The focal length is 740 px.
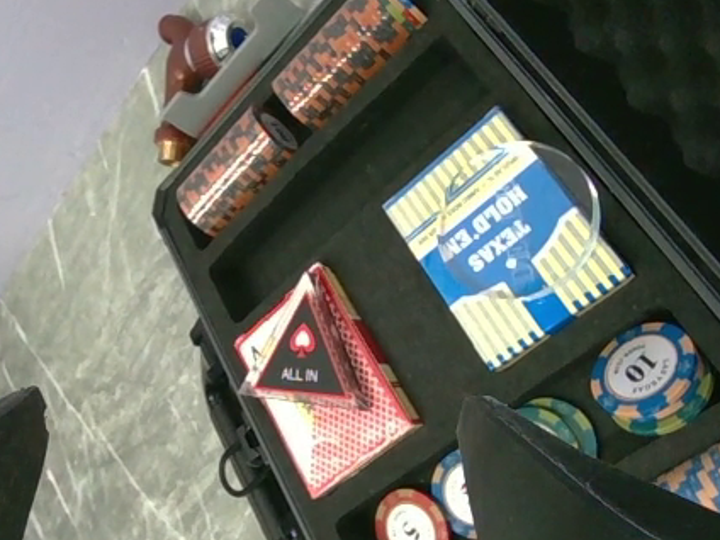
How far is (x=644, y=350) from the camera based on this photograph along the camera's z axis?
0.945ft

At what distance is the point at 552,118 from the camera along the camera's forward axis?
0.311m

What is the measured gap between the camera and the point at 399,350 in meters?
0.335

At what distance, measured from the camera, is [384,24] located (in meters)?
0.353

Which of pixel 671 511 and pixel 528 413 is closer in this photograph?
pixel 671 511

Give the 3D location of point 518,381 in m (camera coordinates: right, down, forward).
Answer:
(0.063, 0.045, 0.306)

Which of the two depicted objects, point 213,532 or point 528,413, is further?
point 213,532

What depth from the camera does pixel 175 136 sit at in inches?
18.92

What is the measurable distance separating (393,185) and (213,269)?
121 mm

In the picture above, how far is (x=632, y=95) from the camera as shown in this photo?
11.65 inches

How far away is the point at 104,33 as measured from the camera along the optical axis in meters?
0.509

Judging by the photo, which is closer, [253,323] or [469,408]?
[469,408]

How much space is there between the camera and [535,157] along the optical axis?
0.999ft

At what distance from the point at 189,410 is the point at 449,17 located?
0.935ft

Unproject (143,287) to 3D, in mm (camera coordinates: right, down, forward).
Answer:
(-155, 13, 513)

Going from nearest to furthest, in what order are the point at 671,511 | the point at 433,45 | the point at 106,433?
1. the point at 671,511
2. the point at 433,45
3. the point at 106,433

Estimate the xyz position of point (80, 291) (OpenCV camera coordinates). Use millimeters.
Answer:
(-217, 16, 552)

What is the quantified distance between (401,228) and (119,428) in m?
0.289

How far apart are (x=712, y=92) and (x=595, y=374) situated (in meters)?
0.109

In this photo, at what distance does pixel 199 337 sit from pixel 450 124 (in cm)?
18.2

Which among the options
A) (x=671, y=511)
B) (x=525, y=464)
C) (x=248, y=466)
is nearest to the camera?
(x=671, y=511)

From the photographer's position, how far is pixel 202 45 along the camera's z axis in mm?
459

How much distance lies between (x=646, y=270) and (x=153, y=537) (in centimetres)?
35.8
